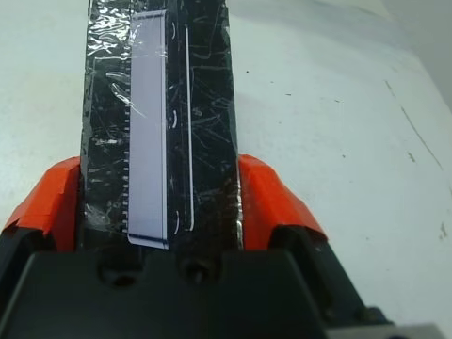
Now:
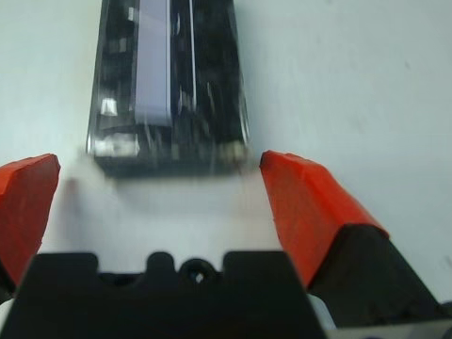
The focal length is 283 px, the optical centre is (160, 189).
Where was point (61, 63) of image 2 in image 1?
[48, 113]
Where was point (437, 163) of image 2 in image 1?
[371, 258]
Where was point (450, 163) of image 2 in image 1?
[380, 259]
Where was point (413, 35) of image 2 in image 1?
[349, 150]
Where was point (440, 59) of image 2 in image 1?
[369, 172]
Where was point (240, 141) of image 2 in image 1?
moved
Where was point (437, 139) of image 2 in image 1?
[369, 238]
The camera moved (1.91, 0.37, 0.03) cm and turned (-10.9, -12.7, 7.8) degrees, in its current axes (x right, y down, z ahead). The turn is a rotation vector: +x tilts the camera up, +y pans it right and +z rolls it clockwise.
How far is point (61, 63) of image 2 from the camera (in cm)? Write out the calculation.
Same point in image 1: (48, 113)
Lens distortion: small
Corrected for the turn = (48, 113) rotated by (10.9, 12.7, -7.8) degrees = (98, 71)
Shift in x = 98 - 61 = 37 px
Pixels from centre = 98 - 160 = -62 px
Depth = (focal length × move right - pixels from centre × move ahead) / shift = (283 × 1.91 - (-62) × 0.03) / 37 = (540.53 - (-1.86)) / 37 = 542.39 / 37 = 14.7 cm
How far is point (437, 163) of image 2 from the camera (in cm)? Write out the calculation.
Same point in image 1: (371, 258)
Lens distortion: too large to triangulate
Depth by eye ≈ 11.0 cm
